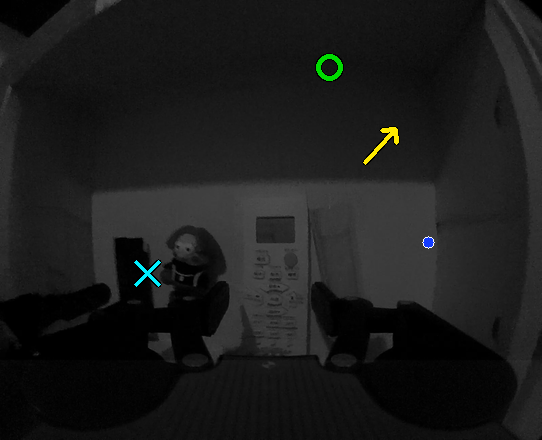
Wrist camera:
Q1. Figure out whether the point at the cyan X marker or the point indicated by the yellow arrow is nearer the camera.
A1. the point indicated by the yellow arrow

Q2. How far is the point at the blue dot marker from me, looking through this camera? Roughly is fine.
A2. 174 mm

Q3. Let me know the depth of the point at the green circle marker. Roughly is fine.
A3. 178 mm

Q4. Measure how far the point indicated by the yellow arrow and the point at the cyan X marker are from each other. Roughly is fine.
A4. 243 mm

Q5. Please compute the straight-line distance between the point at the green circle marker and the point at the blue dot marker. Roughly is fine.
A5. 167 mm

